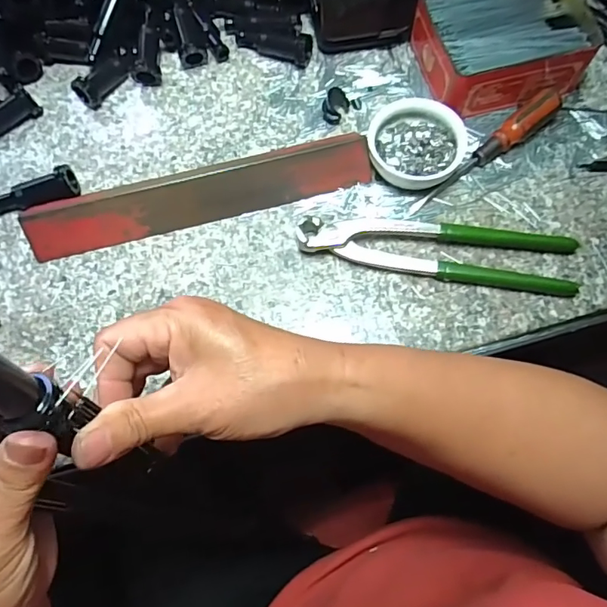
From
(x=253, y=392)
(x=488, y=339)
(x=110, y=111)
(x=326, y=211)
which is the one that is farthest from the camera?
(x=110, y=111)

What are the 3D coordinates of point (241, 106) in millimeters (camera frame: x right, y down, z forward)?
(-53, -168, 424)

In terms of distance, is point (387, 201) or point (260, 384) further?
point (387, 201)

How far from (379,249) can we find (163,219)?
165 mm

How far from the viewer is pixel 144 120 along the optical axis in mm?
420

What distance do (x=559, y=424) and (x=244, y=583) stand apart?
0.345 meters

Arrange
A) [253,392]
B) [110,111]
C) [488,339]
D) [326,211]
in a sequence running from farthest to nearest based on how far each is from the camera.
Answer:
[110,111]
[326,211]
[488,339]
[253,392]

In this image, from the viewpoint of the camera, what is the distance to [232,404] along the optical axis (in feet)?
0.704

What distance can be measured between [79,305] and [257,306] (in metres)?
0.130

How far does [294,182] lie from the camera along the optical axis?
38.1cm

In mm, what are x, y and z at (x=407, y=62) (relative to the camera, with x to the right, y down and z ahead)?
(91, -212, 437)

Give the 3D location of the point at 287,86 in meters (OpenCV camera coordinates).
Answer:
(-0.014, -0.188, 0.430)

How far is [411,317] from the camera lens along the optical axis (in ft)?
1.165

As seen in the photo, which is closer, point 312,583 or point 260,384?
point 260,384

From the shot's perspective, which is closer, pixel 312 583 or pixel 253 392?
pixel 253 392

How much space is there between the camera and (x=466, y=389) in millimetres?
255

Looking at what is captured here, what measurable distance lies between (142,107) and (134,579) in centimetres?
42.3

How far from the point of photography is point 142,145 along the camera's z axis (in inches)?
16.18

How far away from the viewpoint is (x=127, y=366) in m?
0.235

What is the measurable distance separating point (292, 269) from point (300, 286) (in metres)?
0.015

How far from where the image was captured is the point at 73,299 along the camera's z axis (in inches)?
14.37

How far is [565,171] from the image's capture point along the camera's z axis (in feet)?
1.297

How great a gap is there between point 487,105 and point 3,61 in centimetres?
40.0
